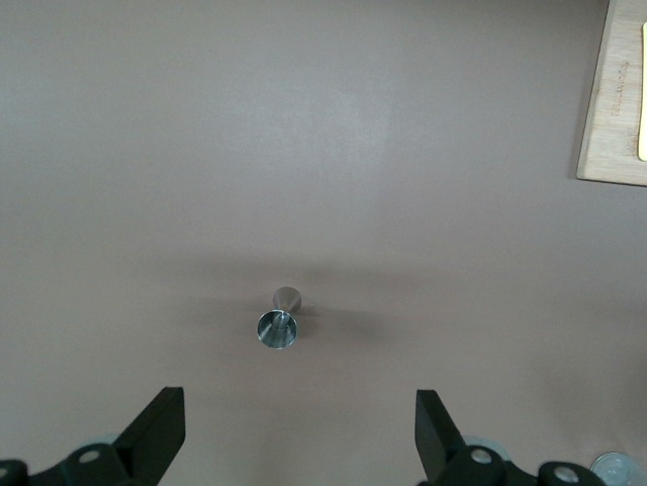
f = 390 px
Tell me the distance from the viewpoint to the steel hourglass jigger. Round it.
0.46 meters
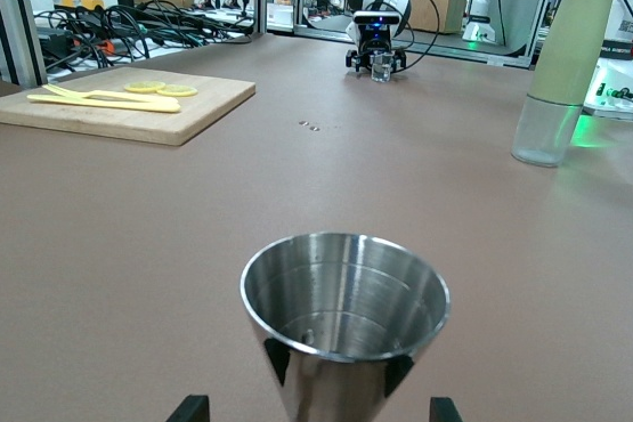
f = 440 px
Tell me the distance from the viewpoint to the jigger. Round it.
0.12 meters
